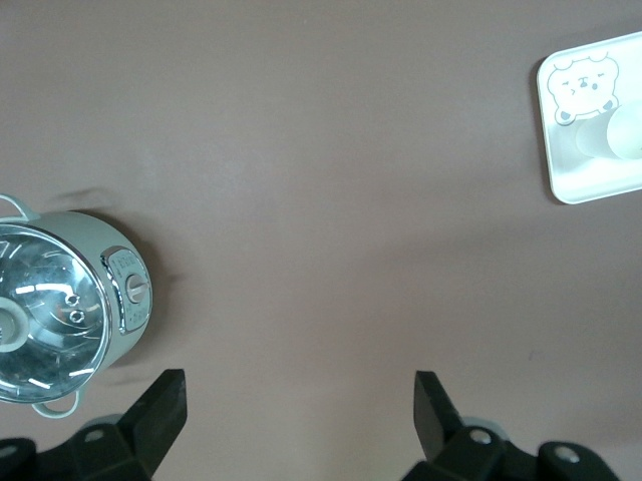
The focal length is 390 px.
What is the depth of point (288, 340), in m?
0.64
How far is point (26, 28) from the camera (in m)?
0.56
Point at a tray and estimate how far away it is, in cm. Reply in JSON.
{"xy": [587, 175], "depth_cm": 58.2}
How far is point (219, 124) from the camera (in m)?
0.58
